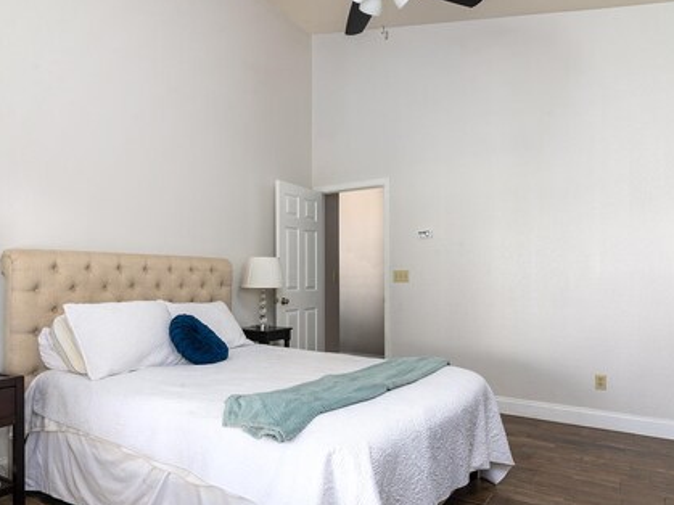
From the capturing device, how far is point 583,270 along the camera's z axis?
3.91 m

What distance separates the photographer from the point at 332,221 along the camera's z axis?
646 centimetres

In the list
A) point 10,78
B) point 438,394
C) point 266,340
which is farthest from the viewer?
point 266,340

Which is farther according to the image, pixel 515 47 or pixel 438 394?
pixel 515 47

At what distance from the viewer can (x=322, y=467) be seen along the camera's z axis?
153cm

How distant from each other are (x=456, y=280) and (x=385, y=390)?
2414 millimetres

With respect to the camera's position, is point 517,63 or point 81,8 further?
point 517,63

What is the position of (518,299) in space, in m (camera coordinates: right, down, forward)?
(1.50, 0.40, 4.13)

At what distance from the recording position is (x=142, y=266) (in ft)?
10.6

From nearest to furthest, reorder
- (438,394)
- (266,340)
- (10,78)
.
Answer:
(438,394)
(10,78)
(266,340)

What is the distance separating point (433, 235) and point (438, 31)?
1801 millimetres

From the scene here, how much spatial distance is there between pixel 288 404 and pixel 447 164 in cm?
320

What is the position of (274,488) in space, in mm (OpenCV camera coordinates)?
(-204, 770, 1595)

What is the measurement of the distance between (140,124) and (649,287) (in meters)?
3.79

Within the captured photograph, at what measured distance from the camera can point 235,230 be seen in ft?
13.9

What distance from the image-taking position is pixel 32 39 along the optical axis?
276 cm

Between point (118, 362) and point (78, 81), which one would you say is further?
point (78, 81)

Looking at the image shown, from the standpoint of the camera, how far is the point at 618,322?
3.77m

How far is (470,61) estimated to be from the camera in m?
4.38

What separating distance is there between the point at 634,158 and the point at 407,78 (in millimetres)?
2012

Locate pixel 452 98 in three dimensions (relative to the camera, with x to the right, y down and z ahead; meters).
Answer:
(1.02, -1.34, 4.46)

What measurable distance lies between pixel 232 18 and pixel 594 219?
10.8 ft

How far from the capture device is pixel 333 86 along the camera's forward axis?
16.7 ft
